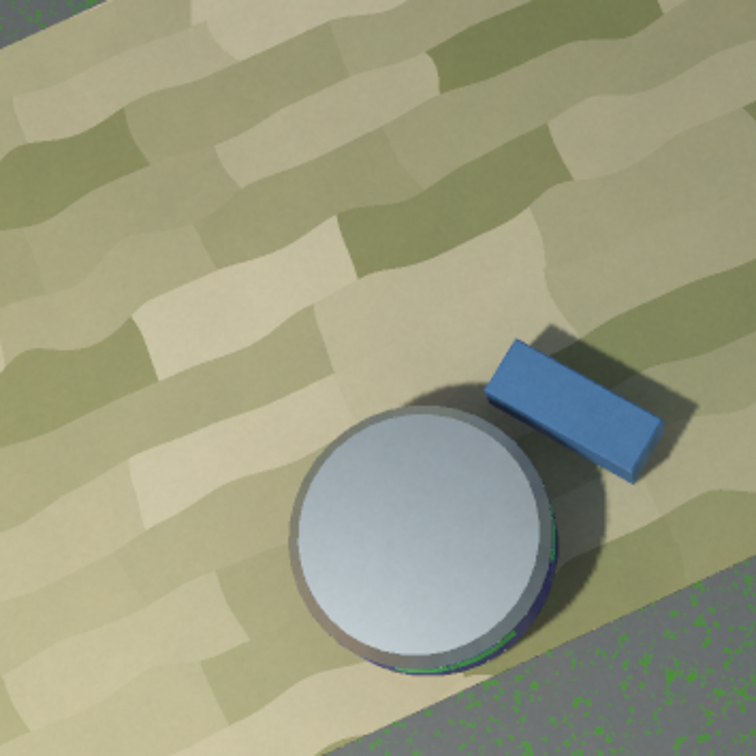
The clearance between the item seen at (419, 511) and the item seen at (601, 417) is 1cm.
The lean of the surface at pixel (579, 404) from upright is 90 degrees.
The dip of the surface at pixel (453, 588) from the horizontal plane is 0 degrees.
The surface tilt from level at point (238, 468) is 0 degrees.
